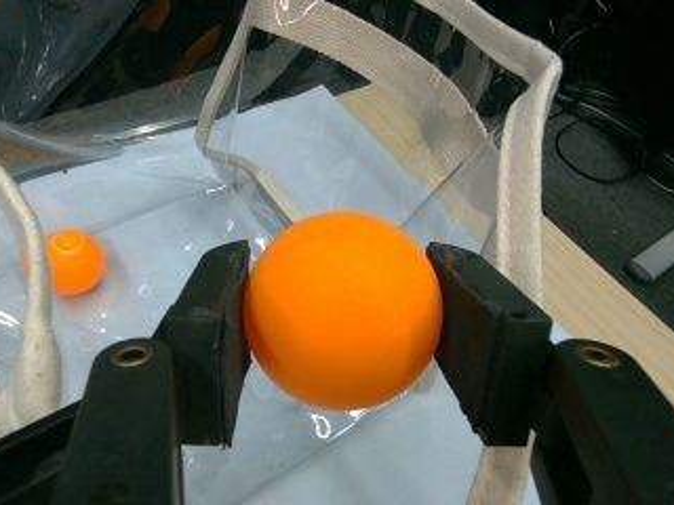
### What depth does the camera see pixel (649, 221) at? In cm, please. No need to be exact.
137 cm.

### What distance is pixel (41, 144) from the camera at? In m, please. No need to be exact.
0.24 m.

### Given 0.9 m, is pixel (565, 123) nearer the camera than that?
No.

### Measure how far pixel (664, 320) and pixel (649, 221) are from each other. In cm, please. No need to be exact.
33 cm.

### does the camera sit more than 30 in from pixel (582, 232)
Yes.

